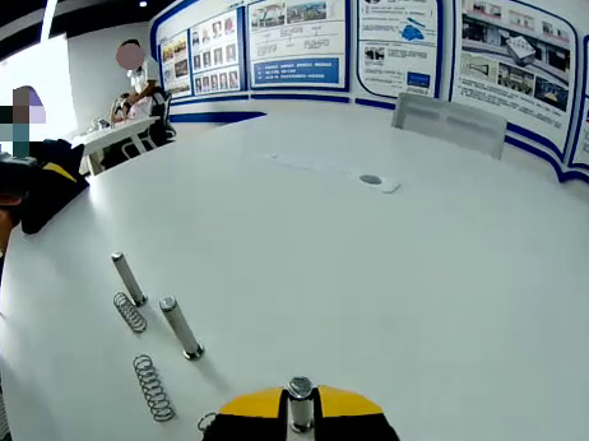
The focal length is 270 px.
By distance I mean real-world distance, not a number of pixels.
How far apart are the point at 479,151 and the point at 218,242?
2.923 ft

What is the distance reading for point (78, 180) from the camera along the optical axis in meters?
0.537

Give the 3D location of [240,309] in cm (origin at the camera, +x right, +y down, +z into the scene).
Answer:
(-4.6, 7.3, 21.3)

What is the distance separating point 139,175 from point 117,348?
49.5cm

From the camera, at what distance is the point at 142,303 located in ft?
0.714

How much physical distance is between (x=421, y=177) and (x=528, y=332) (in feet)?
1.187

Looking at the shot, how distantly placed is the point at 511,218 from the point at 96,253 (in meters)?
0.648

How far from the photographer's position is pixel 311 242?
29.2cm

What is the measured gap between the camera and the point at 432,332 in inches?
7.17

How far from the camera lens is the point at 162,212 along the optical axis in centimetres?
37.7

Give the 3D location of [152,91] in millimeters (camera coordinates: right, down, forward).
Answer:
(-1407, -1355, 2214)

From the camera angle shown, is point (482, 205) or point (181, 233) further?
point (482, 205)

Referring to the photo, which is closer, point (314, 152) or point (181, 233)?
point (181, 233)

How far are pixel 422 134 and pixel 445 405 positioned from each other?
94.5 cm

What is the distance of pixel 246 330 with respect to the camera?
19.3cm

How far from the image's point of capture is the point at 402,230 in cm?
31.3

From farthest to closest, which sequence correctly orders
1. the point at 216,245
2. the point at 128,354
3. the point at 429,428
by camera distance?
the point at 216,245 → the point at 128,354 → the point at 429,428

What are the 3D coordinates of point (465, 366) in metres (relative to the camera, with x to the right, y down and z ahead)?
(0.130, 0.105, 0.150)

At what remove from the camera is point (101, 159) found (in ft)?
7.332

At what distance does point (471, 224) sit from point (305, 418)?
0.344m

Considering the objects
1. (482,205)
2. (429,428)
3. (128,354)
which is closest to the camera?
(429,428)

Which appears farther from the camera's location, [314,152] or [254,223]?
[314,152]

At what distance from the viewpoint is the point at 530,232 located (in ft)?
1.035
